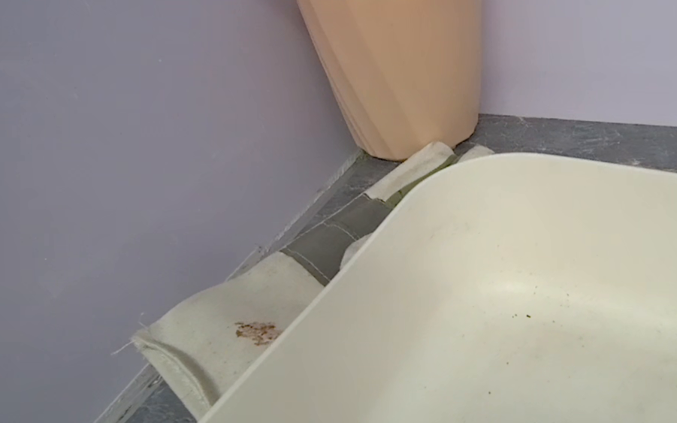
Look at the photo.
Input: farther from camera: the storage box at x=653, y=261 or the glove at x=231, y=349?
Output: The glove
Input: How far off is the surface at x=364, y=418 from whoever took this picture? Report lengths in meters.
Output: 0.218 meters
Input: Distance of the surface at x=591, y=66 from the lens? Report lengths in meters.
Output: 0.393 meters
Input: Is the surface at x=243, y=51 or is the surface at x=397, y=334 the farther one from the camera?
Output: The surface at x=243, y=51
